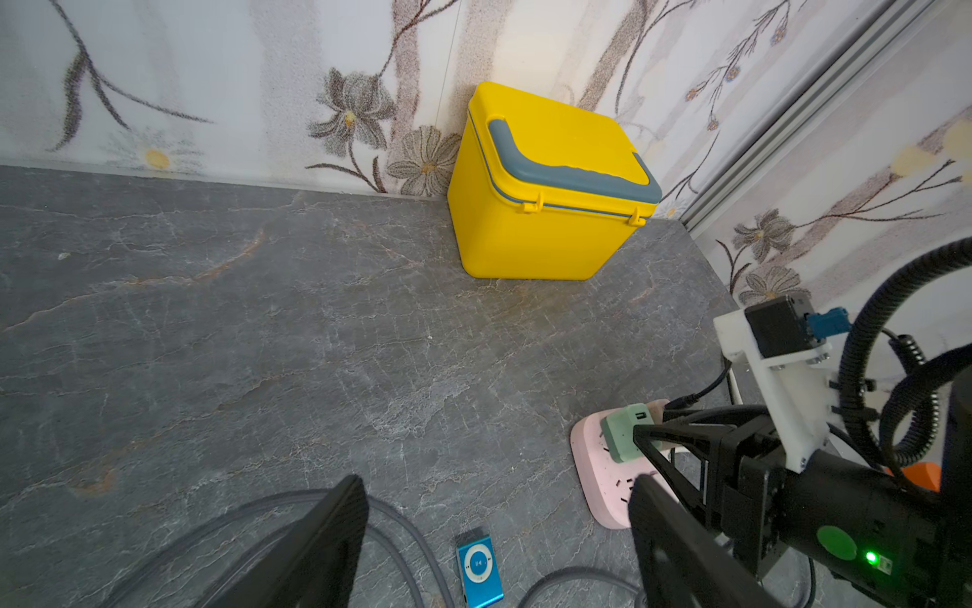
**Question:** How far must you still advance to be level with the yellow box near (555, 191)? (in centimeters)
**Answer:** 27.8

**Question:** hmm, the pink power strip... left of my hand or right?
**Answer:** right

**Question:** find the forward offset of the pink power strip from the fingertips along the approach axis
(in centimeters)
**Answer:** 15.3

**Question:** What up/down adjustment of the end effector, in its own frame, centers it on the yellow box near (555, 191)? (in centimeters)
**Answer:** up by 2.7

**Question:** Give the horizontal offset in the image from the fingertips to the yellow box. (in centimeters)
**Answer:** right by 6.0

